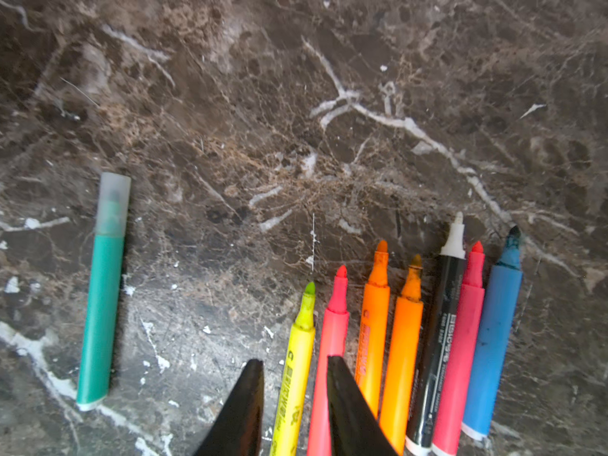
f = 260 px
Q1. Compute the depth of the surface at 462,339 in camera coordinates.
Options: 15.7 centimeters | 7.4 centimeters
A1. 15.7 centimeters

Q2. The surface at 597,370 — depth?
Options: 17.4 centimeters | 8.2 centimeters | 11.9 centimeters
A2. 17.4 centimeters

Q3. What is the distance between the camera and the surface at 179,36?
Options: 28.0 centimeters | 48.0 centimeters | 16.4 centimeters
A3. 16.4 centimeters

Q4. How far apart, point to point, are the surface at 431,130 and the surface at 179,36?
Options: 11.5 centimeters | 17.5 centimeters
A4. 17.5 centimeters

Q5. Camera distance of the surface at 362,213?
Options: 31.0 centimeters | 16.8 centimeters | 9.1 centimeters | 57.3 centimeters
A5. 16.8 centimeters

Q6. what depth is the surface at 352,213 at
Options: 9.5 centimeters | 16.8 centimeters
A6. 16.8 centimeters

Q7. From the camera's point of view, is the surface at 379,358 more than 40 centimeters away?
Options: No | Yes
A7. No

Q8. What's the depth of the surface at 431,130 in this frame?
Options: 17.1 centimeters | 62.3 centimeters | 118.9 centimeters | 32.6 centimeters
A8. 17.1 centimeters

